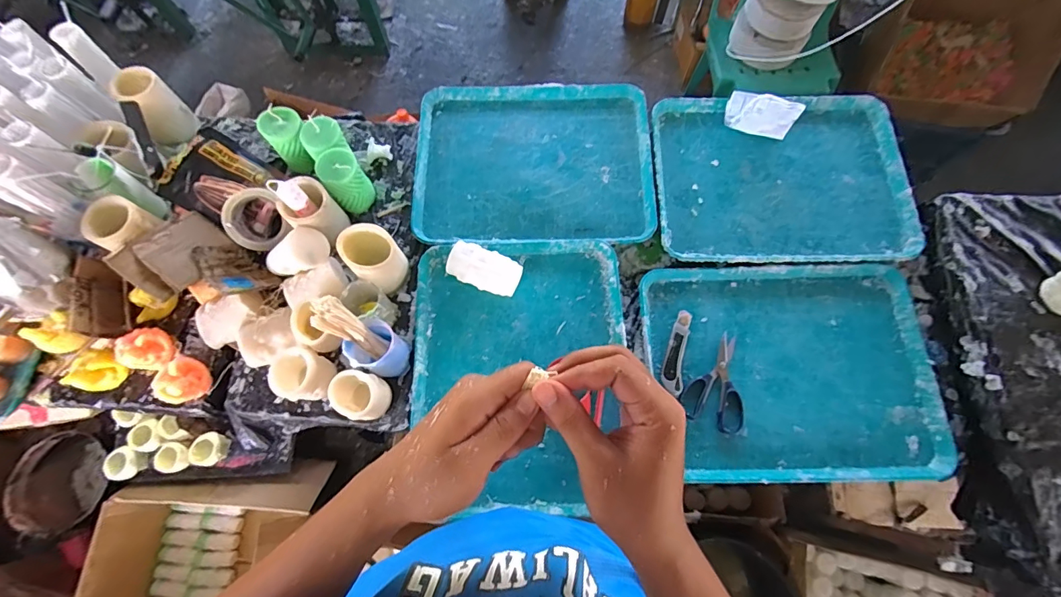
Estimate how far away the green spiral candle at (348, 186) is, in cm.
80.5
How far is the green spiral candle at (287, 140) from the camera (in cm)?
82.0
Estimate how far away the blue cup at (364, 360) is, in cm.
69.9
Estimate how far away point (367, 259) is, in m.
0.70
